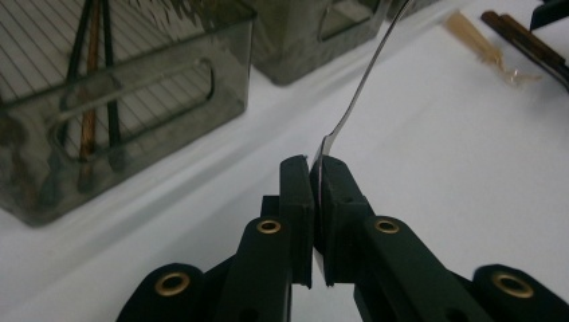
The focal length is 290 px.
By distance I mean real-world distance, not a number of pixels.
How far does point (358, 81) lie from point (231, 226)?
0.179 meters

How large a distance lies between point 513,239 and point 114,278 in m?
0.245

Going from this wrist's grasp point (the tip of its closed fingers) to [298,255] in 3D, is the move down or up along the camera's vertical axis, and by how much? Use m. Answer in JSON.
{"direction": "down", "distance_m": 0.018}

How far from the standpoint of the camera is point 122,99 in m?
0.211

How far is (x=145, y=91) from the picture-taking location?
0.219 meters

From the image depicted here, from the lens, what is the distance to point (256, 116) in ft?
0.739

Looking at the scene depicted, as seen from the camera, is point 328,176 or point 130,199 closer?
point 328,176

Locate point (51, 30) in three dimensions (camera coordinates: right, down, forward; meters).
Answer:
(-0.196, -0.110, 0.244)

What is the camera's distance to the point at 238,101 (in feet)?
0.677

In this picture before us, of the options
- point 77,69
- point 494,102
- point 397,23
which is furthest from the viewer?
point 397,23

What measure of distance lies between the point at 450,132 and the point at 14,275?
30.4 centimetres

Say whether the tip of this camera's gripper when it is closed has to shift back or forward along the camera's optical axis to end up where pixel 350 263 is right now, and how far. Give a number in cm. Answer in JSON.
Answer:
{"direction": "back", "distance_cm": 3.4}

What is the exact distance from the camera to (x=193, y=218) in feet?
0.561

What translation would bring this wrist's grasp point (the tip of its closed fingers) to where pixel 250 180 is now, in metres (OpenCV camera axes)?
(-0.032, 0.005, 0.078)

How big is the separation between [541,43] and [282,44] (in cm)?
33.1

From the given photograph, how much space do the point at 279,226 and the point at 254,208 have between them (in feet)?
0.364

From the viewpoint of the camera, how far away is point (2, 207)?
13.7 cm

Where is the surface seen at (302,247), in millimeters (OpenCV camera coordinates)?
(5, 23, 78)

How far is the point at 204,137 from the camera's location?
0.676 feet

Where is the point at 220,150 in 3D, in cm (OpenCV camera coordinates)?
(-4.4, -0.7, 20.1)

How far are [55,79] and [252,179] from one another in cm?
16.6

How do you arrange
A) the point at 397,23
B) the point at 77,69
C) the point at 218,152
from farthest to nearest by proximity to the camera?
the point at 397,23, the point at 77,69, the point at 218,152

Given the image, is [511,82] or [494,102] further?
[511,82]

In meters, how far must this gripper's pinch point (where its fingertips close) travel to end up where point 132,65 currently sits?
0.092

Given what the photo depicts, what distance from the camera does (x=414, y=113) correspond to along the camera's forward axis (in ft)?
0.833

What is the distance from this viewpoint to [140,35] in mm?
256
